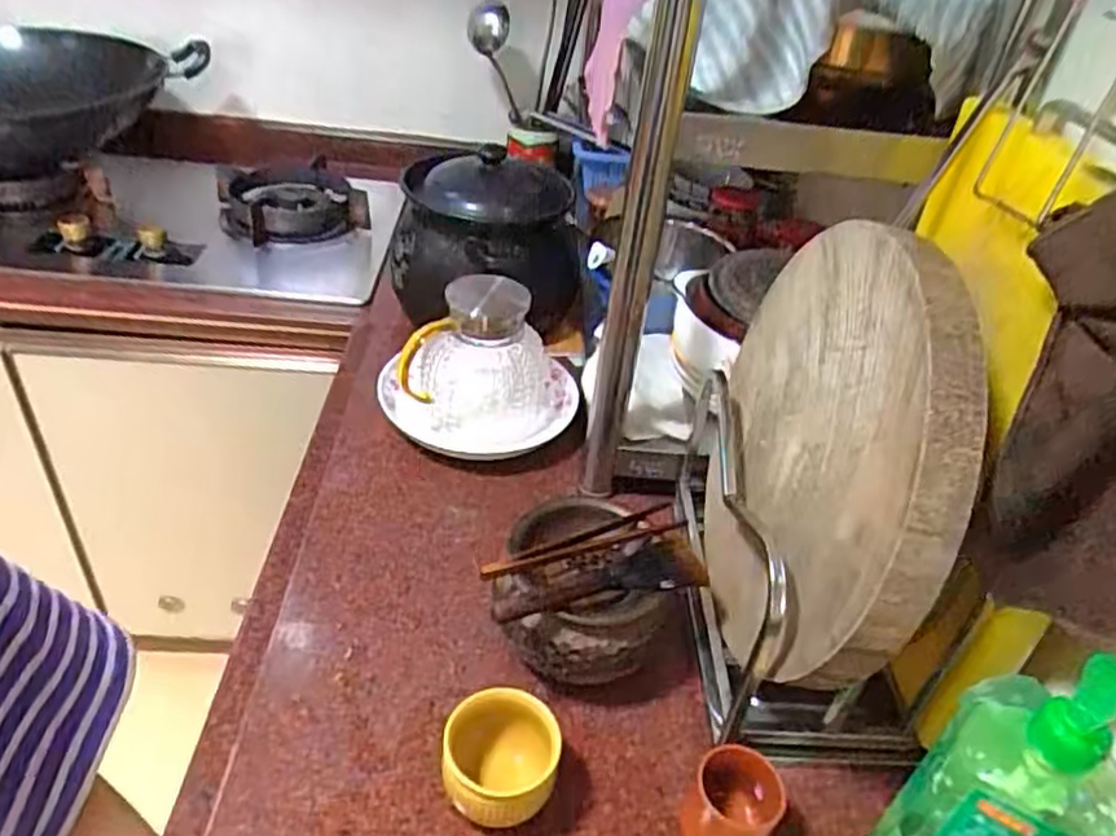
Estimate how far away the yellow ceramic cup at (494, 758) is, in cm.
56.8
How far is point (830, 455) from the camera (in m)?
0.552
